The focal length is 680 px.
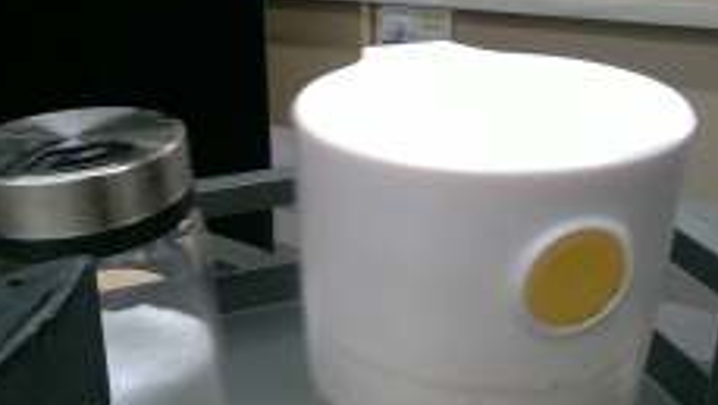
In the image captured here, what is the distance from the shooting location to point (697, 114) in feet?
4.461

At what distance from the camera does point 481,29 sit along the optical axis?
4.847 ft

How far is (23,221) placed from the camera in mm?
183

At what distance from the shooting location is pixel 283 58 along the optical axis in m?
1.683

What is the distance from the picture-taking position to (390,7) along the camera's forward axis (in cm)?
153.5

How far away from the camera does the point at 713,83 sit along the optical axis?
1327 mm

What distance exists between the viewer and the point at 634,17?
4.342 ft

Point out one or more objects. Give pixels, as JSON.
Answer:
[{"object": "white-capped jar", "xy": [487, 284]}]

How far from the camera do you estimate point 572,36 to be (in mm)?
1410
